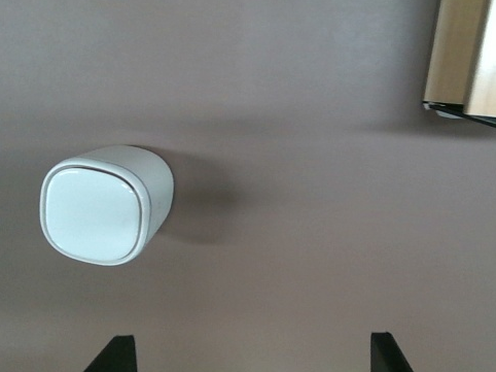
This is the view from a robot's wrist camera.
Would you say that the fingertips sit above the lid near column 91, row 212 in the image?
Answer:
No.
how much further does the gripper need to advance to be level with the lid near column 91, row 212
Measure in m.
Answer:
About 0.313 metres.
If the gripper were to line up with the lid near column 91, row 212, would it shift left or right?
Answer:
Left.
